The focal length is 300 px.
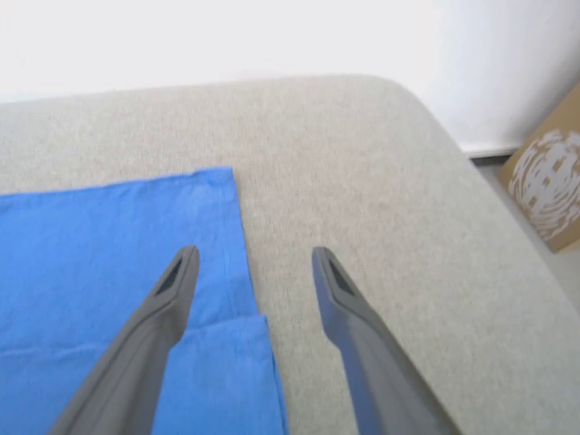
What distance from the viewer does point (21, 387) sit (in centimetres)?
15.6

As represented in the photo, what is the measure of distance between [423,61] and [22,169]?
2.085 feet

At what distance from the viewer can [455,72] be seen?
0.60 metres

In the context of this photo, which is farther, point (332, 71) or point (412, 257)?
point (332, 71)

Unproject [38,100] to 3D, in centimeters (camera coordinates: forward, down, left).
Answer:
(33.6, -14.9, 31.8)

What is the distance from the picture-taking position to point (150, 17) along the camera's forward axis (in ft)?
1.33

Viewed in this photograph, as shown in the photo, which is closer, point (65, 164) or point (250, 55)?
point (65, 164)

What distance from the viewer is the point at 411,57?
55.5 centimetres

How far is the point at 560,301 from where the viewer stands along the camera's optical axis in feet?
0.82

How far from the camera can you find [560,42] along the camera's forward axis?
586 mm

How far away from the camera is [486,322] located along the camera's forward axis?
23.0cm

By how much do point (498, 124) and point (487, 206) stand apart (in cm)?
58.0

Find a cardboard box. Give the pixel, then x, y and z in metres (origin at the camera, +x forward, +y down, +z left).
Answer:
[578, 163], at (0.621, -0.106, -0.561)

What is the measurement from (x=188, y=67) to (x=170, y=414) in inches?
19.44

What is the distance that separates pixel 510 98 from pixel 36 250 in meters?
0.87

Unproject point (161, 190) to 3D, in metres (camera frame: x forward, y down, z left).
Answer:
(0.252, -0.024, 0.114)

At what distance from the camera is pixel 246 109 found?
1.144 feet

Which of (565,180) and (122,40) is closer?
(122,40)
